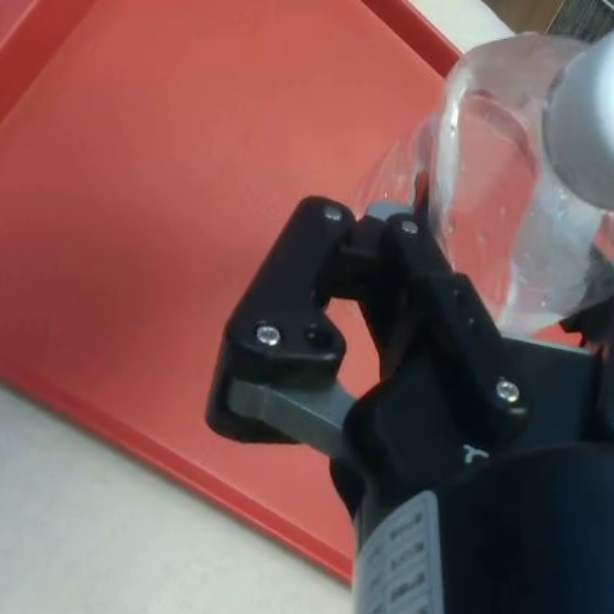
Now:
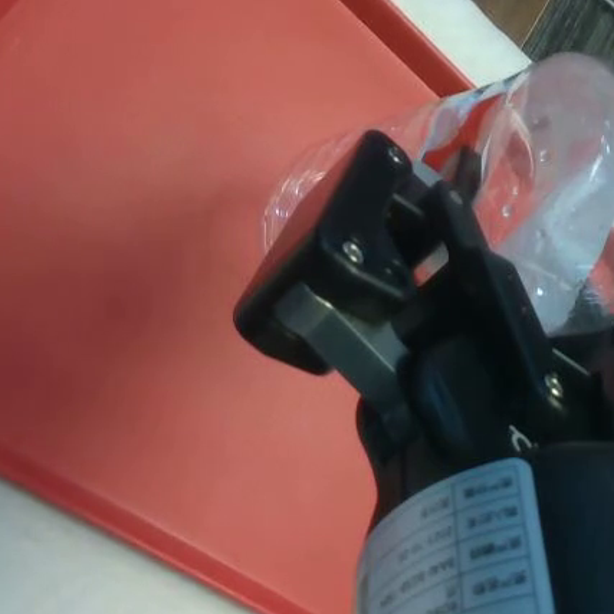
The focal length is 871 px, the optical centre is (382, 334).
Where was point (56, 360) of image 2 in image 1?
[127, 325]
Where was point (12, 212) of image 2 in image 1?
[89, 196]
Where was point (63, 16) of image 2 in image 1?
[131, 26]
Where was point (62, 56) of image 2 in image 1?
[130, 61]
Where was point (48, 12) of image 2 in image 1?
[118, 23]
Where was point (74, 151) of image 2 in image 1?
[141, 143]
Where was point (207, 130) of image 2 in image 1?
[255, 124]
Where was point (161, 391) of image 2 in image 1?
[218, 355]
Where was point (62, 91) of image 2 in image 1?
[131, 91]
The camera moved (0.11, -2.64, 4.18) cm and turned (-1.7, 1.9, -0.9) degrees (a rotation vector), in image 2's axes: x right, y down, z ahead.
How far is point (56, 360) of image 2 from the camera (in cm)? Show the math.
In image 1: (127, 325)
Lens distortion: small
Corrected for the turn = (127, 325) rotated by (1.7, -1.9, 0.9) degrees = (95, 295)
Shift in y = 295 - 360 = -65 px
Pixels from centre = 295 - 334 = -39 px
Depth = (focal length * move down - pixels from centre * move ahead) / shift = (871 * (-2.64) - (-39) * 4.18) / (-65) = (-2299.44 - (-163.02)) / (-65) = -2136.42 / (-65) = 32.9 cm
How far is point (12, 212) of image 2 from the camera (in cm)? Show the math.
In image 1: (89, 196)
Lens distortion: small
Corrected for the turn = (89, 196) rotated by (1.7, -1.9, 0.9) degrees = (57, 163)
Shift in y = 163 - 212 = -49 px
Pixels from centre = 163 - 334 = -171 px
Depth = (focal length * move down - pixels from centre * move ahead) / shift = (871 * (-2.64) - (-171) * 4.18) / (-49) = (-2299.44 - (-714.78)) / (-49) = -1584.66 / (-49) = 32.3 cm
